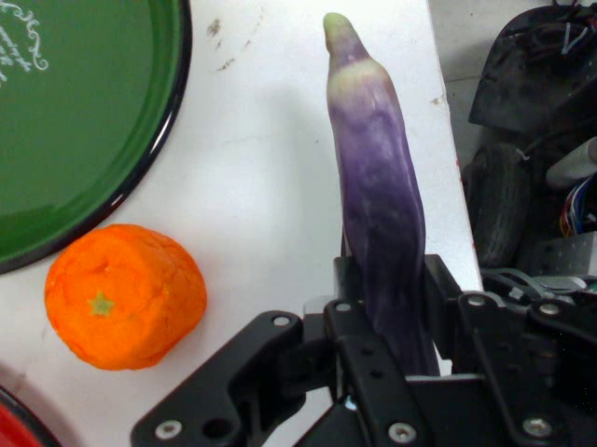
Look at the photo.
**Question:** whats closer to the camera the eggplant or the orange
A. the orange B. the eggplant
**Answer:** B.

